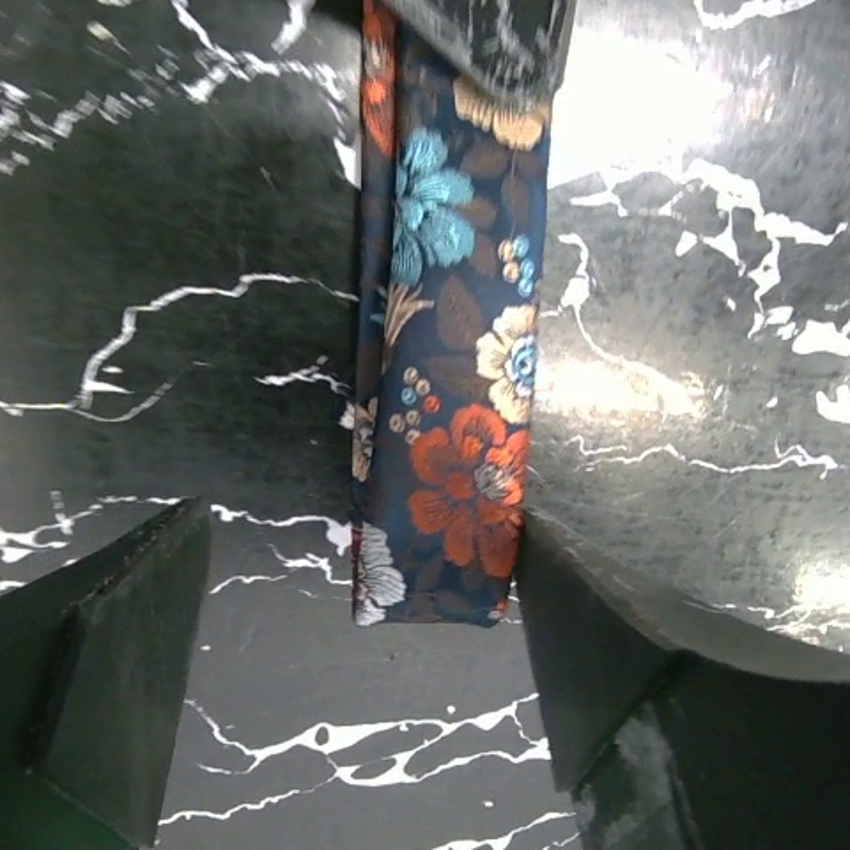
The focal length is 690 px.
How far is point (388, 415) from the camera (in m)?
0.133
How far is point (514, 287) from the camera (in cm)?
12.9
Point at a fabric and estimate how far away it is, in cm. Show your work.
Location: (454, 163)
Edge pixels: (442, 621), (456, 74)
Size in pixels = √((456 − 442)² + (621 − 74)²) = 547 px
Actual size ≈ 10.5 cm
Distance = focal length × actual size / size in pixels = 690 × 10.5 / 547 = 13.2 cm
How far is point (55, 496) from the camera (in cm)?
16.7
